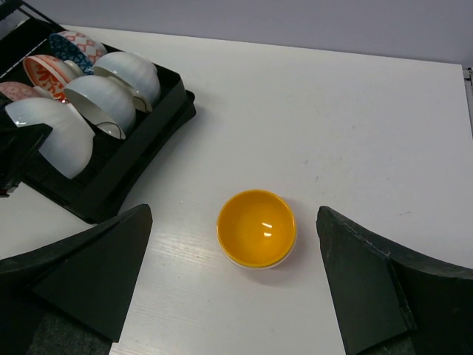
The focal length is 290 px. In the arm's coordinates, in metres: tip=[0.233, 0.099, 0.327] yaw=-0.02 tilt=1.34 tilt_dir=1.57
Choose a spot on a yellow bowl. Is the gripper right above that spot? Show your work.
Yellow bowl: pixel (256, 229)
Spot straight below the gripper: (257, 284)
Error right in the image ~ 0.001 m
Error up in the image ~ 0.077 m
Image right, in the arm's axes = (cos(yaw), sin(yaw)) = (cos(-0.02), sin(-0.02)) = (1.000, -0.020)
Image up, in the arm's axes = (-sin(yaw), cos(yaw)) = (0.020, 1.000)
Move = error right * image right + error up * image up = 0.001 * (1.000, -0.020) + 0.077 * (0.020, 1.000) = (0.003, 0.077) m
New position = tip + move = (0.233, 0.099) + (0.003, 0.077) = (0.236, 0.176) m
Length of the move = sqrt(0.003**2 + 0.077**2) = 0.077 m
Lined up (within 0.02 m)? 0.077 >= 0.02, so no
